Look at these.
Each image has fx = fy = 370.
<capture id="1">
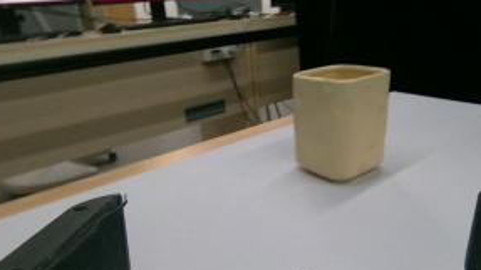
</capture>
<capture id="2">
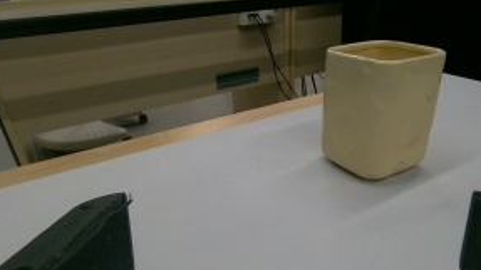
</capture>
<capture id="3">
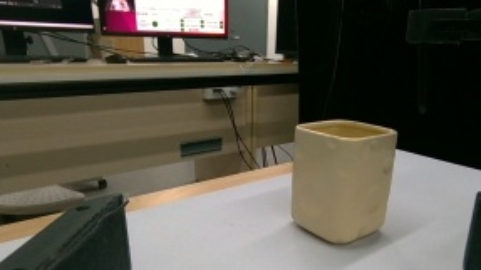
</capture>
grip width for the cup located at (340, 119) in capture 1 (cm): 9.8
